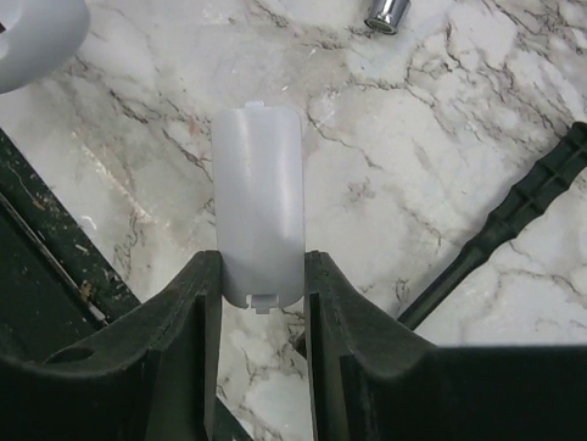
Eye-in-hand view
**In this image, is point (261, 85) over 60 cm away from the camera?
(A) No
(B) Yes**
A

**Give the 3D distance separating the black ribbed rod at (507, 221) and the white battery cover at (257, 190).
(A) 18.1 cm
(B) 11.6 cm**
A

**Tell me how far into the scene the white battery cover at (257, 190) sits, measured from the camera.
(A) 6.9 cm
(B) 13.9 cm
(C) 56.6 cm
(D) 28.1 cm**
B

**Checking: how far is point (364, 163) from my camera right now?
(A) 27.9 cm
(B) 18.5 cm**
A

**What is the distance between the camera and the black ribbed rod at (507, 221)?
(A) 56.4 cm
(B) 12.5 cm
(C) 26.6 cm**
C

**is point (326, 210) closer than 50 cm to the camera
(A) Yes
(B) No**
A

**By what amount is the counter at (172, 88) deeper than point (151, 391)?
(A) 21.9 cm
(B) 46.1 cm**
A

